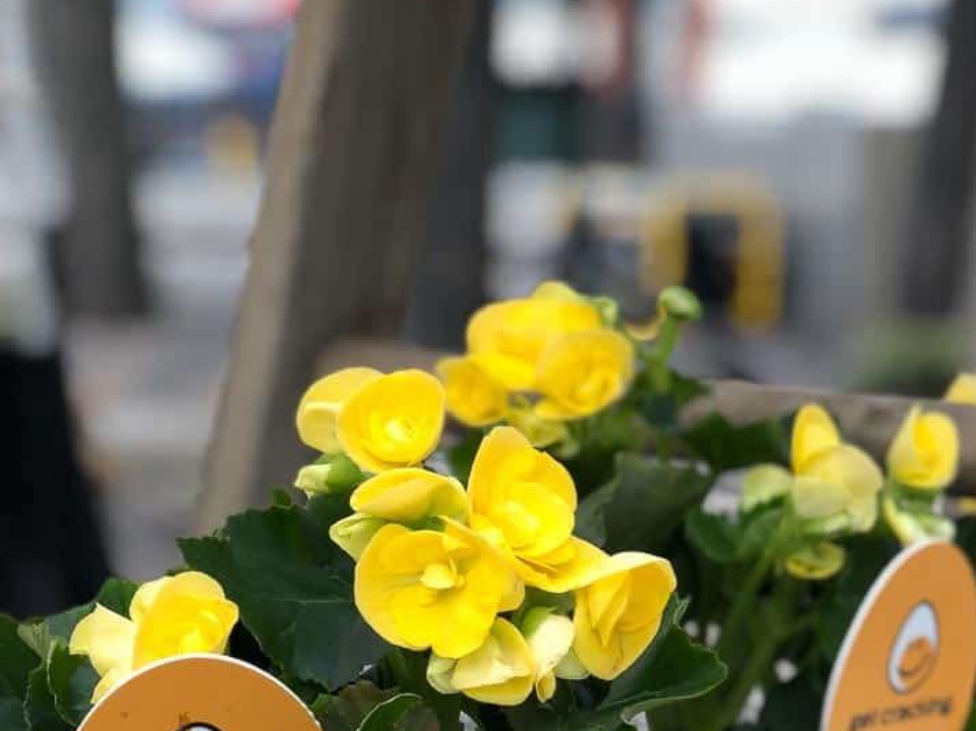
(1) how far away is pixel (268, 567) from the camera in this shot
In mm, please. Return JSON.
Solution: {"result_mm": 807}
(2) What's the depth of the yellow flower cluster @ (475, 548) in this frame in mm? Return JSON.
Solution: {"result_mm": 752}
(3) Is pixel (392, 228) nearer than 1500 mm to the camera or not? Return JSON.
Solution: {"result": true}
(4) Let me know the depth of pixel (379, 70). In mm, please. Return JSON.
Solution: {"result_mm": 1101}
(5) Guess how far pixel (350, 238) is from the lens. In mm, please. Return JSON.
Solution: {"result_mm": 1123}
